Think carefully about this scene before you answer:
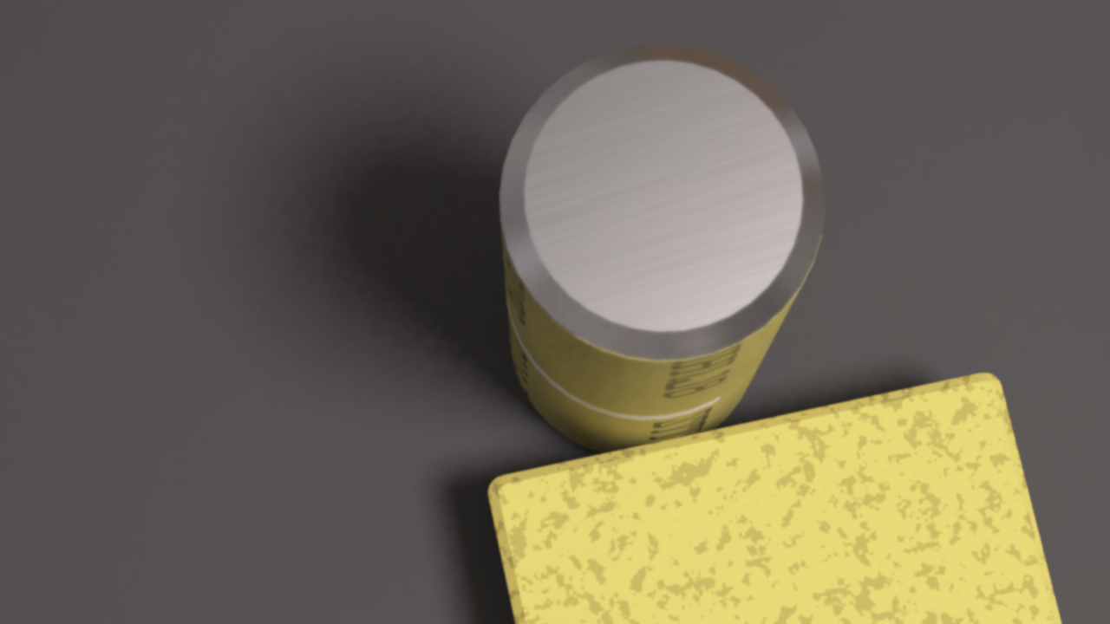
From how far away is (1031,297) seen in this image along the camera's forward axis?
1.737 feet

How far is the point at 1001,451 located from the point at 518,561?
98 mm

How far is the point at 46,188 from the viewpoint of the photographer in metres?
0.533

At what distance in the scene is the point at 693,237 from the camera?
0.394 meters

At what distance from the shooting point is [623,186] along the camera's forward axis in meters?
0.396

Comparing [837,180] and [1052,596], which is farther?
[837,180]

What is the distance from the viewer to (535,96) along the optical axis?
537 mm

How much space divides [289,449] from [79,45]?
0.333 feet

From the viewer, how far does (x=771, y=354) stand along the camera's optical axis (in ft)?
1.729

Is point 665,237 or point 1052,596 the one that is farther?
point 1052,596

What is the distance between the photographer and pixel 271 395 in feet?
1.722

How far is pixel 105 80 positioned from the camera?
1.763ft

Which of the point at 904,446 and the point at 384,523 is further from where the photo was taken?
the point at 384,523

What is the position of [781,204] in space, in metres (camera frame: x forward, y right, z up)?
(0.395, 0.037, 0.017)

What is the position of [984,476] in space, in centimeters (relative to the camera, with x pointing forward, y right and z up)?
(48.6, 8.5, -3.3)

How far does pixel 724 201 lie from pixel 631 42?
5.91 inches

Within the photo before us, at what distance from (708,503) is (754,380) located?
0.049 m
